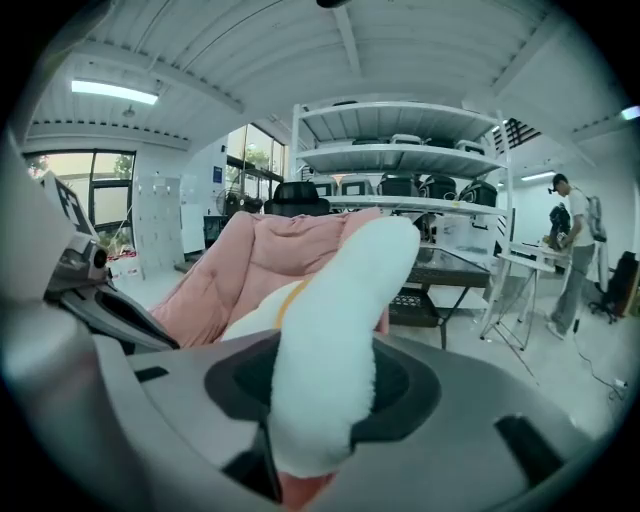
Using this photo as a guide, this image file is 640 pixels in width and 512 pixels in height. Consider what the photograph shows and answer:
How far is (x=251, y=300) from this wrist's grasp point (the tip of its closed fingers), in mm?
493

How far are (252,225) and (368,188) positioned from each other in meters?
1.10

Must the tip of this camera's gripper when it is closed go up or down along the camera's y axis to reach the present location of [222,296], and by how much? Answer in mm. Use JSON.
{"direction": "down", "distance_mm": 97}

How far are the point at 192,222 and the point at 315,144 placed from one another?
122.96 inches

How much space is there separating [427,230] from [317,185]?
1886 mm

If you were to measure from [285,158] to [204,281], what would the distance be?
7.78 m

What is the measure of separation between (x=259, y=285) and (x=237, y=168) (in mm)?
5655

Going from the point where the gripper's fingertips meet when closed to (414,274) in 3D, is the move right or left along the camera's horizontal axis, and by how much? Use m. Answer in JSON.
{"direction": "right", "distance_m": 0.365}

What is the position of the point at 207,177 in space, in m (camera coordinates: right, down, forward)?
(-3.127, -2.100, 3.210)

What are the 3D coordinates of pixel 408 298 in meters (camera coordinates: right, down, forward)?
(0.606, 0.309, 0.977)

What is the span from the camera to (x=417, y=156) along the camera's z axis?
1050 millimetres

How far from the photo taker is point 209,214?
3402 mm

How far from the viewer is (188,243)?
8.858 feet

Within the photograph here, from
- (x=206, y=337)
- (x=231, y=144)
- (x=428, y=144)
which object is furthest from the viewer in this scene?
(x=231, y=144)

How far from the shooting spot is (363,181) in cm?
128.8

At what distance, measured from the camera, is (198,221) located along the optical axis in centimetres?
288.1

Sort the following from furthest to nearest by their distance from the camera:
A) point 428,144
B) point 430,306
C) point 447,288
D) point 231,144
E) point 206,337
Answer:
point 231,144, point 447,288, point 428,144, point 430,306, point 206,337

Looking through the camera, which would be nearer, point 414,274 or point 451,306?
point 414,274

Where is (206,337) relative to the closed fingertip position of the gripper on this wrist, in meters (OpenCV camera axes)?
(-0.370, 0.211, 0.272)

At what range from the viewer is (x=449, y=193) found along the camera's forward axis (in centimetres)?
102.2

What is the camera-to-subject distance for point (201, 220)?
9.692 ft

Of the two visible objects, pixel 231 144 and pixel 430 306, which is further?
pixel 231 144

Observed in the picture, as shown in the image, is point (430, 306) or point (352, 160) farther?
point (352, 160)

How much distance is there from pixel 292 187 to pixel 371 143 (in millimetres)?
869

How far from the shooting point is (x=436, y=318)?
67.1 cm

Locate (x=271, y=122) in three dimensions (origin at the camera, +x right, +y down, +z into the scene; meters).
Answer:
(-2.140, -5.462, 4.830)

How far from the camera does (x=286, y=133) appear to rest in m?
5.63
